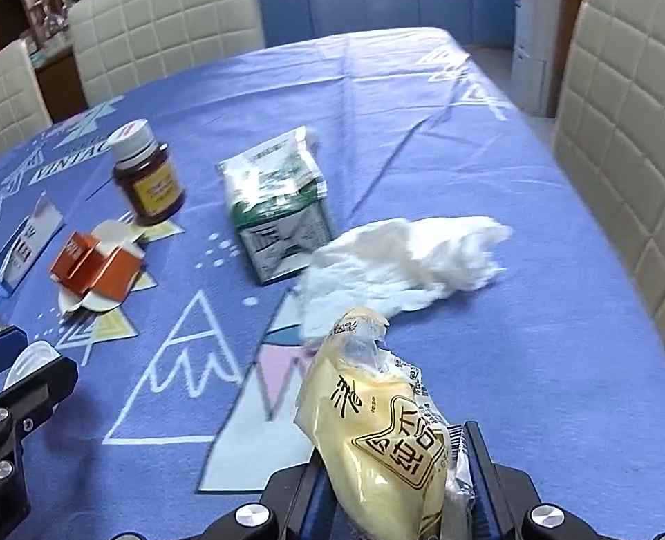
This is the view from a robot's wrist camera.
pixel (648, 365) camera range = 0.151 m
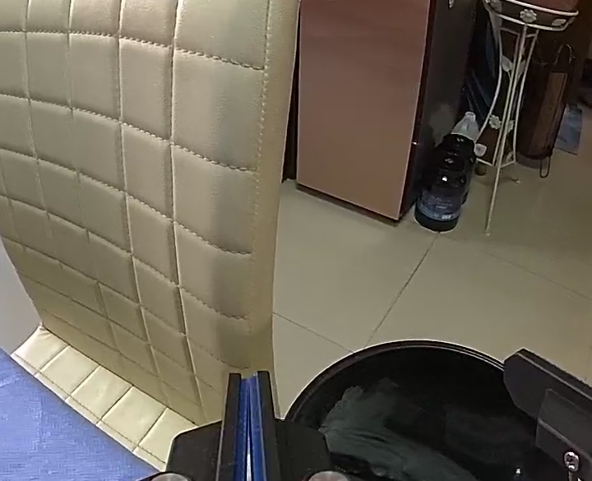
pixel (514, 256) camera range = 1.528 m
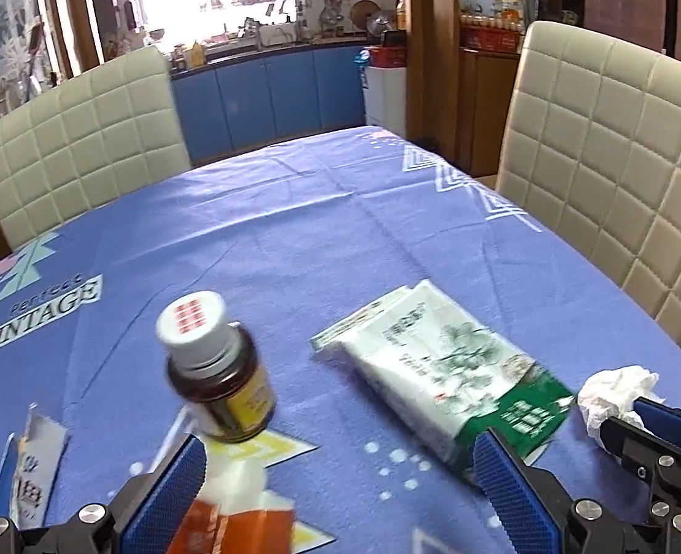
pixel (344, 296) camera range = 0.244 m
